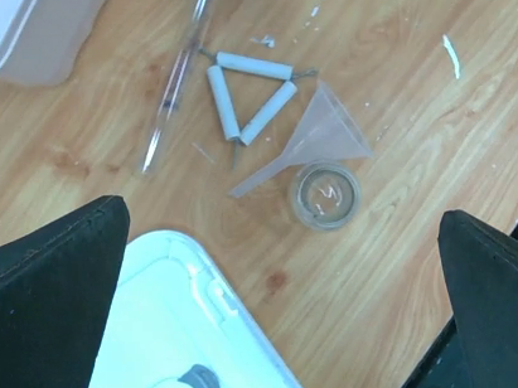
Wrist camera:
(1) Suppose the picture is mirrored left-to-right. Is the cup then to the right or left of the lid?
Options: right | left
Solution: left
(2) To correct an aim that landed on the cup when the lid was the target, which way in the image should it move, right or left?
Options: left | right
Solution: left
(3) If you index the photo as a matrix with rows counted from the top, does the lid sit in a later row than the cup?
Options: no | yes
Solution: yes
